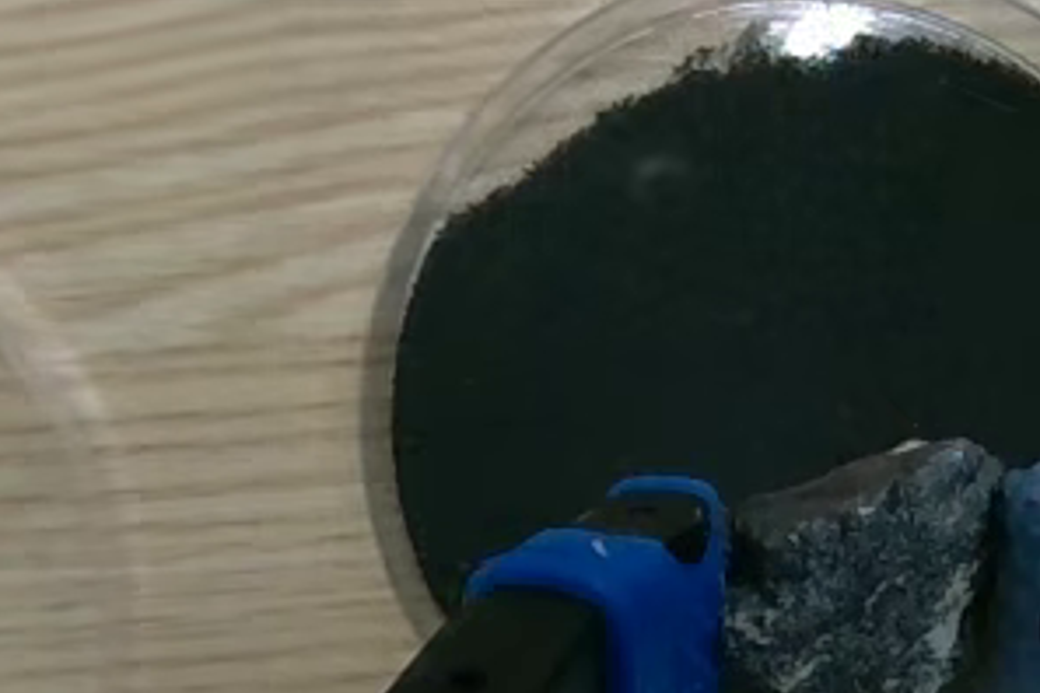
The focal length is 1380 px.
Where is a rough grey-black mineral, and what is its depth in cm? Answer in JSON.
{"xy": [859, 593], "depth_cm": 13.2}
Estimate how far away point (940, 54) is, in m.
0.14
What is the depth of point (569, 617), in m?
0.11
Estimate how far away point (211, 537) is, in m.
0.14
